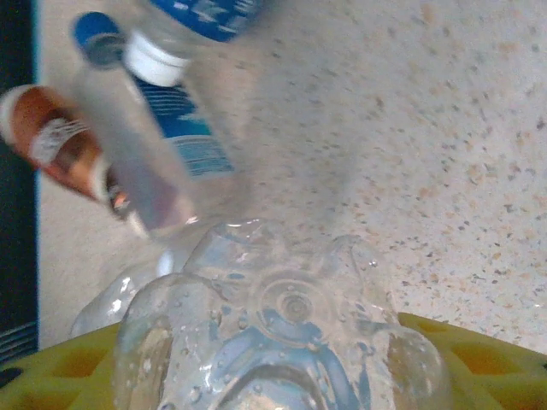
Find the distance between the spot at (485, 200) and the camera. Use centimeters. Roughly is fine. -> 14 cm
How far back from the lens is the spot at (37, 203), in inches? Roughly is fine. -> 18 in
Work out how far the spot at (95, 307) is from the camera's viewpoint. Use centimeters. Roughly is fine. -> 27 cm
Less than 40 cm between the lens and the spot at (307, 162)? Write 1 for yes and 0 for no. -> 1
